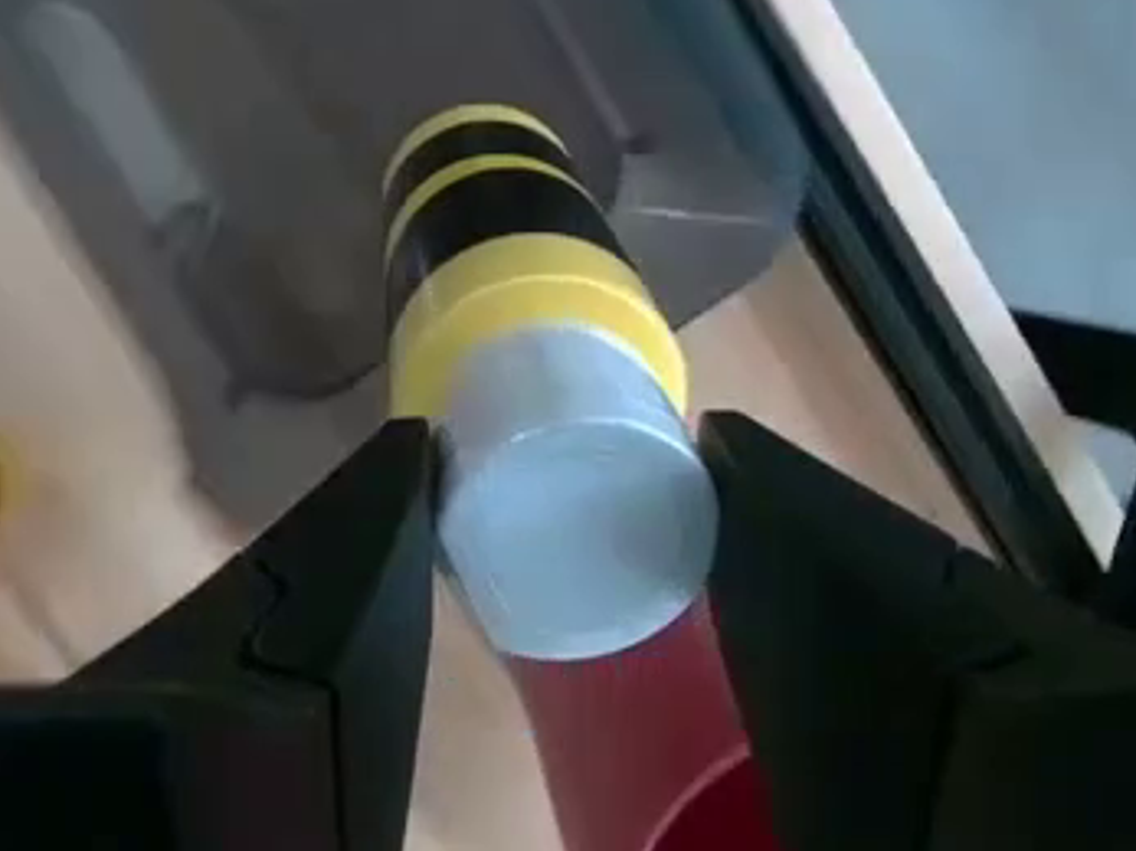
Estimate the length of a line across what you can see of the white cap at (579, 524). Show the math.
Real span ≈ 3.2 cm
Endpoints: (498, 342), (631, 641)
Span in the image = sqrt((631 - 498)^2 + (641 - 342)^2) = 327 px
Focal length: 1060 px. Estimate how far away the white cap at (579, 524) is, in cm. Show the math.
Depth = focal length * real span / span in the image = 1060 * 3.2 / 327 = 10.4 cm
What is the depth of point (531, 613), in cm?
9.9
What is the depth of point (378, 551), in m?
0.075
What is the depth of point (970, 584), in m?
0.068
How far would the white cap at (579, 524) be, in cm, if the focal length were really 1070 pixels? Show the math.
Depth = focal length * real span / span in the image = 1070 * 3.2 / 327 = 10.5 cm
